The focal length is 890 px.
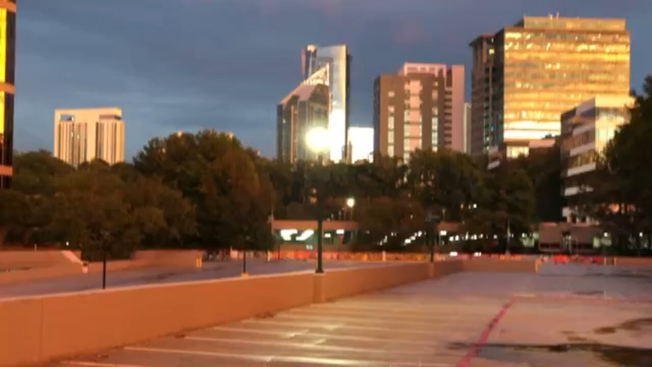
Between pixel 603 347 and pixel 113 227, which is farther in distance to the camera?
pixel 113 227

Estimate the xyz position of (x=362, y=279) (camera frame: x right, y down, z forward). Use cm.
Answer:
(135, 355, 3309)

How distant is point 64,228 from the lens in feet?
200

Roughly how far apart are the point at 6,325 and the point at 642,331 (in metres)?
14.5

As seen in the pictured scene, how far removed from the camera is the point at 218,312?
1898cm

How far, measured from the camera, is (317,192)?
2581 cm

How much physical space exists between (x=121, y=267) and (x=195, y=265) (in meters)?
9.72

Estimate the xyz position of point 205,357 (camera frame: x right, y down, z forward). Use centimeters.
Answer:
(-190, 275, 1412)

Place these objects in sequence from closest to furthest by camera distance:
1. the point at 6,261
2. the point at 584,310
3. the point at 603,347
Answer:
the point at 603,347, the point at 584,310, the point at 6,261

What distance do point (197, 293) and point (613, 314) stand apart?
12.9m

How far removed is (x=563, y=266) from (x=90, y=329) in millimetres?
66920

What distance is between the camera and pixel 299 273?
2503 cm

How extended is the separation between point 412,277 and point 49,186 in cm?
4078

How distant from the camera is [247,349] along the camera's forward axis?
602 inches

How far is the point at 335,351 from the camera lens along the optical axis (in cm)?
1543

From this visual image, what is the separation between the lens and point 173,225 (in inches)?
2876

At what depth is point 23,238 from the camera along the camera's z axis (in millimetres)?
66250

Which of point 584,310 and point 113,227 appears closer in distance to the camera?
point 584,310

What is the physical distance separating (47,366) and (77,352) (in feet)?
3.12

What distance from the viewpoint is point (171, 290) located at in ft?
55.6

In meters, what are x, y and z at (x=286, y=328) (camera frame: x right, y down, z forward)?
(-0.85, 3.07, 18.98)

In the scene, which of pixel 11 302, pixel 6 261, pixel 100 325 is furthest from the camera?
pixel 6 261
